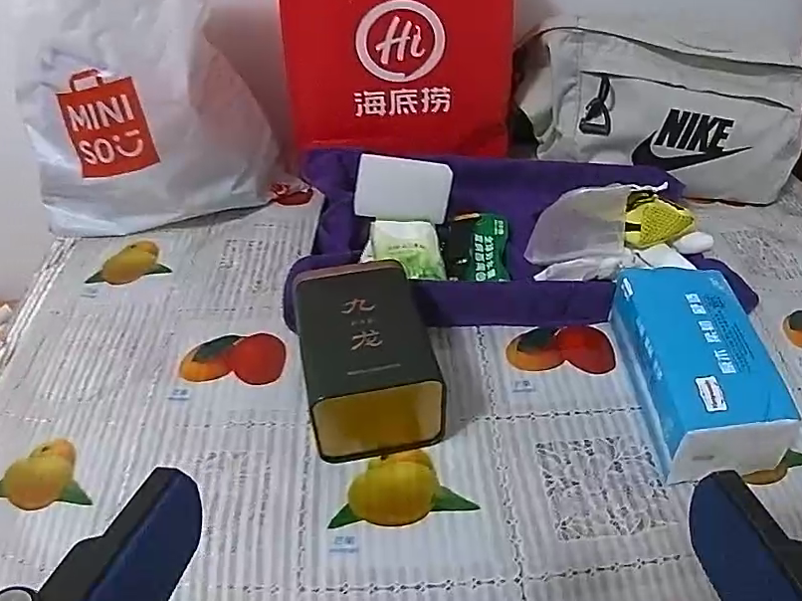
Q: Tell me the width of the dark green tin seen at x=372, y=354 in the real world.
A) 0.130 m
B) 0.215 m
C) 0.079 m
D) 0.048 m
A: C)
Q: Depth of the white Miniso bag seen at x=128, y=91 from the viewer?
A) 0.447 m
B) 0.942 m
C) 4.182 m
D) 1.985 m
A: A)
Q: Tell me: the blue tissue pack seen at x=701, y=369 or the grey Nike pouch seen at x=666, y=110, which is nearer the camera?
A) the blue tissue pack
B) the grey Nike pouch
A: A)
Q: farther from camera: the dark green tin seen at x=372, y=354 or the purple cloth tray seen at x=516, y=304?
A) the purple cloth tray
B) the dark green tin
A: A)
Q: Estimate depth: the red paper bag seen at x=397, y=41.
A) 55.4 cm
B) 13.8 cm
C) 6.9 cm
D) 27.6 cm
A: A)
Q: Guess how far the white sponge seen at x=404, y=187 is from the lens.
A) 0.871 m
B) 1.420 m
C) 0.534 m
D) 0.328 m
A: C)
